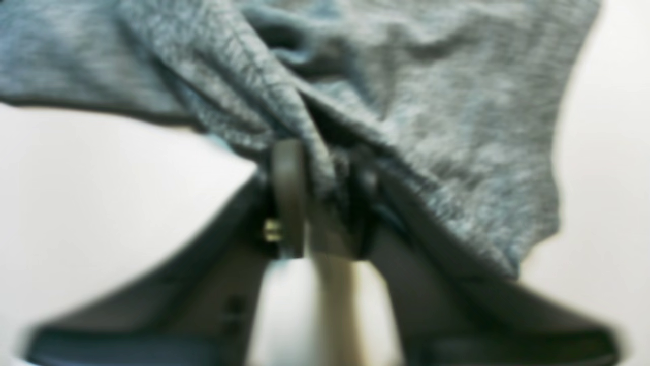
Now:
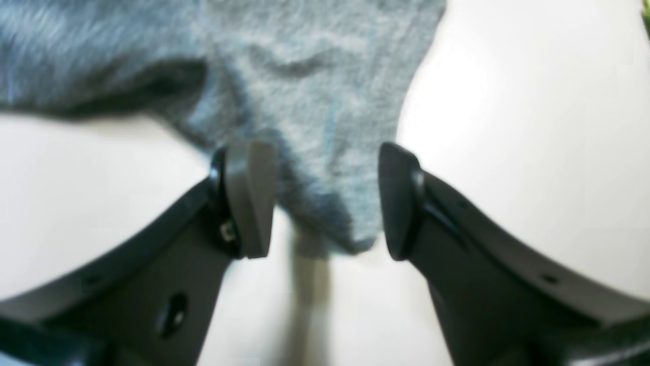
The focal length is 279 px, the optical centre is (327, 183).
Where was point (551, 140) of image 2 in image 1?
out of view
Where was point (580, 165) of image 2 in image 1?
out of view
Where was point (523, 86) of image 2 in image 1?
out of view
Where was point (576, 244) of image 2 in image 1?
out of view
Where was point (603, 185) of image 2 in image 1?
out of view
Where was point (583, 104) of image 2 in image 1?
out of view
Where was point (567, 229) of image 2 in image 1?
out of view
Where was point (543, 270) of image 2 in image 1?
on the gripper
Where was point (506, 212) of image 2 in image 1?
out of view
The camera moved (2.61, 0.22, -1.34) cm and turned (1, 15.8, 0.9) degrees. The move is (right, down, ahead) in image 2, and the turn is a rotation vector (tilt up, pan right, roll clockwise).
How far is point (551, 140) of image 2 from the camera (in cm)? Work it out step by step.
Match in image 1: out of view, so can't triangulate
Estimated depth ≈ 22.2 cm
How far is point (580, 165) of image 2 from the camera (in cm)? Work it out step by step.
Match in image 1: out of view, so can't triangulate
Estimated depth ≈ 23.4 cm
